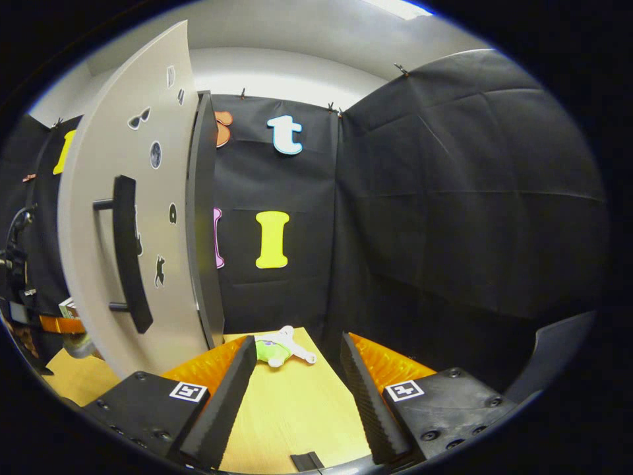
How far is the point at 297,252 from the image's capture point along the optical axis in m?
1.007

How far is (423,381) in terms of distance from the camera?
63 mm

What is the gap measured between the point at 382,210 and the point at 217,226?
0.687 m

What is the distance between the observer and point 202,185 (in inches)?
18.66

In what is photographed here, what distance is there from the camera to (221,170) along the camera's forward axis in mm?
811

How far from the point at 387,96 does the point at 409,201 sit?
55.5 cm

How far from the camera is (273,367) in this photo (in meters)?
0.586

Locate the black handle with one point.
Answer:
[128,253]

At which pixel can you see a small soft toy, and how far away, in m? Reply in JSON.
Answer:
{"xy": [279, 349], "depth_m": 0.607}

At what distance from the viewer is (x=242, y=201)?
866 millimetres

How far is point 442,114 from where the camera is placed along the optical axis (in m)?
0.510

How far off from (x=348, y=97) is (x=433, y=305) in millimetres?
1456

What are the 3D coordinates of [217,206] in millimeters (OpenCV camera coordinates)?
(-414, -154, 815)

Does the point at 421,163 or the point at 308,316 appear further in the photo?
the point at 308,316

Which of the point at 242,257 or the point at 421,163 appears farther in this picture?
the point at 242,257

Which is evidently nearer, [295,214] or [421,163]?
[421,163]

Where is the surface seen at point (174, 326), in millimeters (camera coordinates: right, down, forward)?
(-224, 163, 254)

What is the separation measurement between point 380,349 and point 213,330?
52.1cm

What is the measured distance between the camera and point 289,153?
0.943 m
